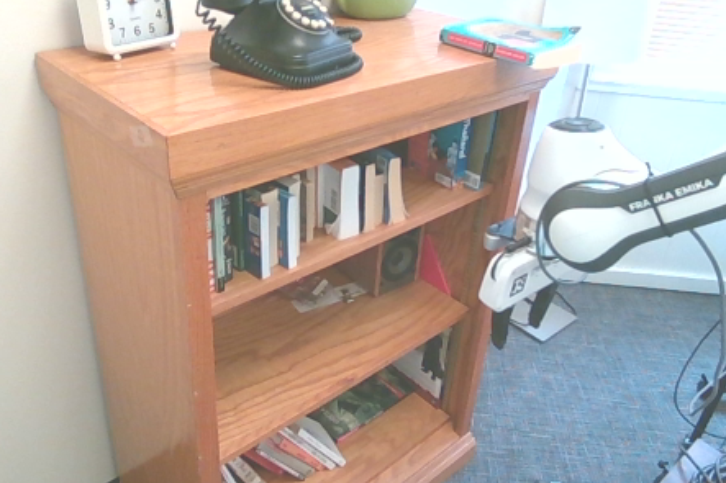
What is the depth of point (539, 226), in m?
0.849
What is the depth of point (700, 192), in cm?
63.1
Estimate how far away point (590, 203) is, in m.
0.704
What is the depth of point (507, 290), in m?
0.865
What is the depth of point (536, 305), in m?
0.993
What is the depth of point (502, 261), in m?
0.850
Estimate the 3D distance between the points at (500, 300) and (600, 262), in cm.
17.7
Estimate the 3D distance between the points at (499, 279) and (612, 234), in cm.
19.1
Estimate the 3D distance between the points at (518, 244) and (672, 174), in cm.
24.1
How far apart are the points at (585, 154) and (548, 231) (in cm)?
11.7
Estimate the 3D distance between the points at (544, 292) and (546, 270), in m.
0.075
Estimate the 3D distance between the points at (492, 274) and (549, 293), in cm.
17.0
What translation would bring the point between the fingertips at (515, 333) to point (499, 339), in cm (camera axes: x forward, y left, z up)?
-3.7, 3.5, -0.3
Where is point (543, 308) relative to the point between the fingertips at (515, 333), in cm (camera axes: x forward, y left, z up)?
-0.4, -4.1, 3.8
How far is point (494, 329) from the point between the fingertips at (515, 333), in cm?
5.8
